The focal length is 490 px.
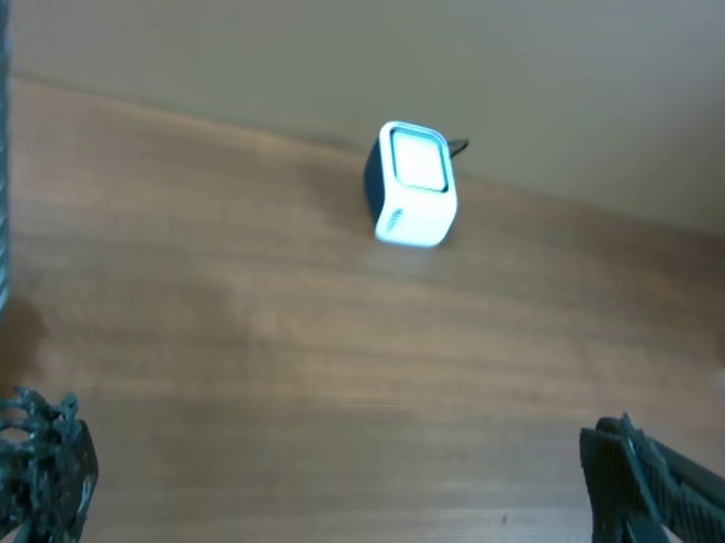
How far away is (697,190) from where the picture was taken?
2.767 feet

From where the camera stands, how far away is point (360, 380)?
41.8 cm

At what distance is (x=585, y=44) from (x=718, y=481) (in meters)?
0.669

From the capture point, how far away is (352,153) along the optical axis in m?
0.665

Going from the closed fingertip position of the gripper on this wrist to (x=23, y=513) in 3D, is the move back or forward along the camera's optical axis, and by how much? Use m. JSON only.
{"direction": "back", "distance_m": 0.022}

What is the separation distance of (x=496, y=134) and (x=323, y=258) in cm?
34.5

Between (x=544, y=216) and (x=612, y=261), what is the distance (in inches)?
4.57

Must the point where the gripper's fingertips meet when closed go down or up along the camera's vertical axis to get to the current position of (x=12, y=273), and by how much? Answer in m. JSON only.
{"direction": "up", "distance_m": 0.032}

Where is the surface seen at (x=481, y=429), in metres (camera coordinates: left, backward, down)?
(-0.103, -0.430, 0.138)

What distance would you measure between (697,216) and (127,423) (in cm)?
96.9

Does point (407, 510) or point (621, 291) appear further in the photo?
point (621, 291)

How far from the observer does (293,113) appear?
62.0 centimetres

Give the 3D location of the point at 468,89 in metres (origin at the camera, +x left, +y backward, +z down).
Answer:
(-0.136, -0.635, -0.234)

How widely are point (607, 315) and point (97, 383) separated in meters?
0.572

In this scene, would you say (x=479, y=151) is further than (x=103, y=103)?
Yes

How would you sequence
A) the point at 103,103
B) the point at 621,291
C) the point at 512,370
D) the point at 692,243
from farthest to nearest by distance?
the point at 692,243, the point at 621,291, the point at 103,103, the point at 512,370

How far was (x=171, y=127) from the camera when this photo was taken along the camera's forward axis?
56.1 centimetres

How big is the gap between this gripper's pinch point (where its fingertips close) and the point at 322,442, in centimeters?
28.8

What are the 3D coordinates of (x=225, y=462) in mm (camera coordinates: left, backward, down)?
(94, -330, 131)

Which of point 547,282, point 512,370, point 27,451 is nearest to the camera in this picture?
point 27,451

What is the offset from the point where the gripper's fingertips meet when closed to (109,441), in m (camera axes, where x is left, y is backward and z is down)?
(0.161, -0.216, 0.077)

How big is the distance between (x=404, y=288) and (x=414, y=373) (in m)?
0.103

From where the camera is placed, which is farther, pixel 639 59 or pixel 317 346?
pixel 639 59

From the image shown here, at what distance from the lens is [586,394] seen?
51.1 centimetres

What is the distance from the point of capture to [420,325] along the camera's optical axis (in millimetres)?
490

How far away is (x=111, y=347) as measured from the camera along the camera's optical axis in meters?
0.355

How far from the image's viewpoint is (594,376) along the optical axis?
0.534m
